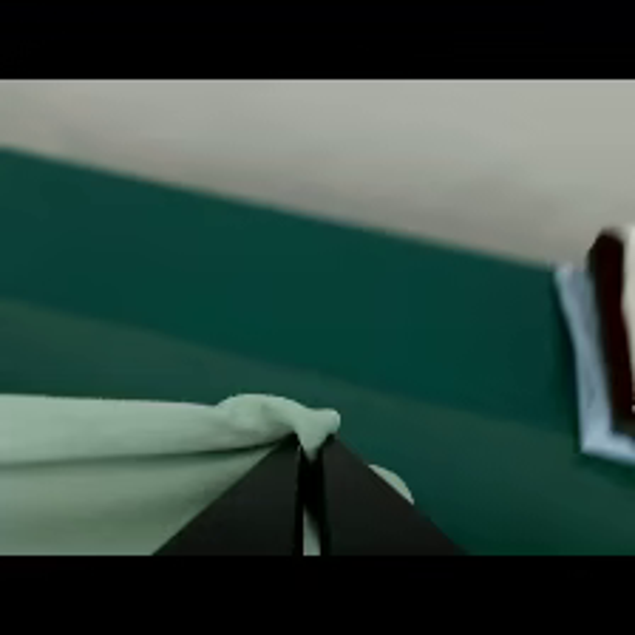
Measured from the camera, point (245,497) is 0.126 m away.
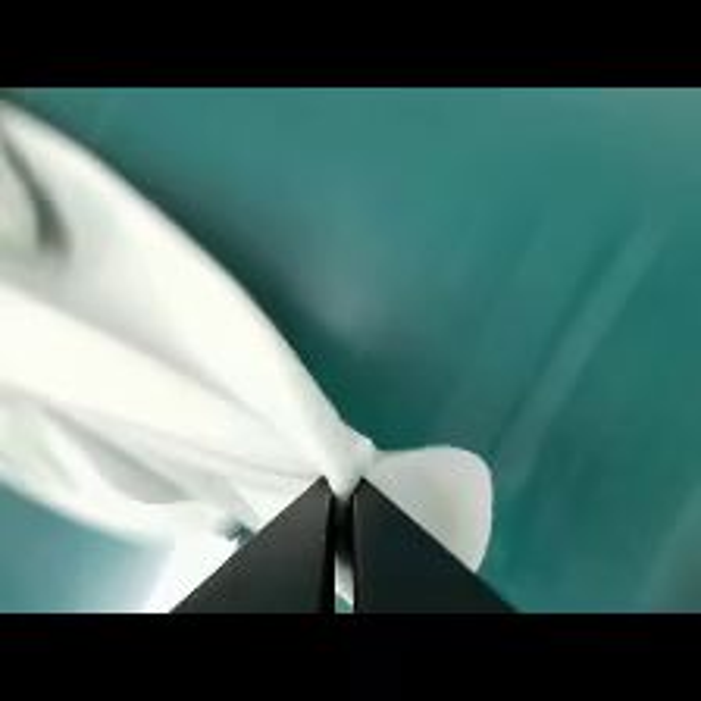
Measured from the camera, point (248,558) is 0.121 m away.
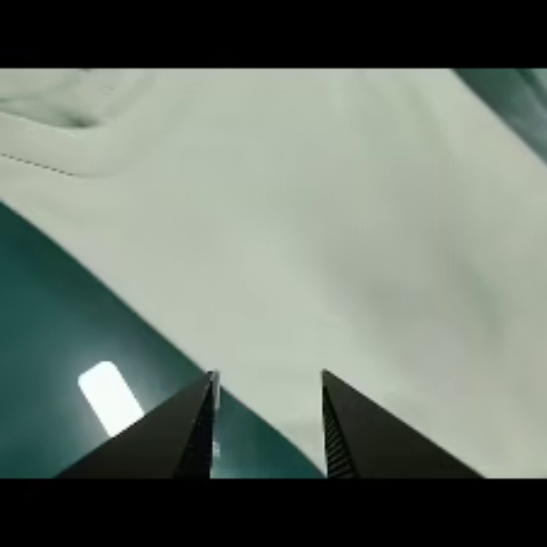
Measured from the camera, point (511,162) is 0.377 m away.
